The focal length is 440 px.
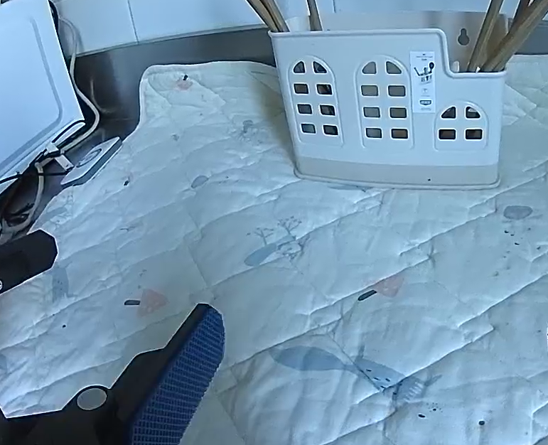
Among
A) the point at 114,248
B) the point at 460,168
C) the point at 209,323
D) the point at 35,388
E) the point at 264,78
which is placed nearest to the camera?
the point at 209,323

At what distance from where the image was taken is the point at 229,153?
1.619 feet

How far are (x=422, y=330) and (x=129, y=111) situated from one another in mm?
621

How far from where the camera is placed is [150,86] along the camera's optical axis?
0.61 meters

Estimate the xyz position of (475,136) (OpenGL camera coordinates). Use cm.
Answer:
(16.2, 7.0, -32.3)

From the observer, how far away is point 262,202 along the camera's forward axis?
40.1 centimetres

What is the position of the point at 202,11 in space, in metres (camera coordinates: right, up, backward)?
(-0.111, 0.283, -0.551)

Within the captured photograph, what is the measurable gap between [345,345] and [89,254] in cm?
26.3

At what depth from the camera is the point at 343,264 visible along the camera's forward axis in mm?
317

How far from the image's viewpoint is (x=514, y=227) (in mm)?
299

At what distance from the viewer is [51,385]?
0.28m

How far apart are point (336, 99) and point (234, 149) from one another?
0.577ft

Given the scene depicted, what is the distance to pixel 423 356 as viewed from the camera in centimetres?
23.8

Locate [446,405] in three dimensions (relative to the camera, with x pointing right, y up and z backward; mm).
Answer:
(87, -101, -208)

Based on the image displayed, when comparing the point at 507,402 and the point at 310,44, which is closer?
the point at 507,402

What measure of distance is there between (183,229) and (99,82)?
0.45 metres

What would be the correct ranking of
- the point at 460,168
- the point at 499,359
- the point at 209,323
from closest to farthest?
the point at 209,323 < the point at 499,359 < the point at 460,168

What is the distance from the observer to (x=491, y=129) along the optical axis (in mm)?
315

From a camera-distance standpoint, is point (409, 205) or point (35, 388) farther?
point (409, 205)

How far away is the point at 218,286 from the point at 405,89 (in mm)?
209

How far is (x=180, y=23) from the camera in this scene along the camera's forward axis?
1.895 ft

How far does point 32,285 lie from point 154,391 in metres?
0.37

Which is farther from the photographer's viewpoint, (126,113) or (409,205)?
(126,113)
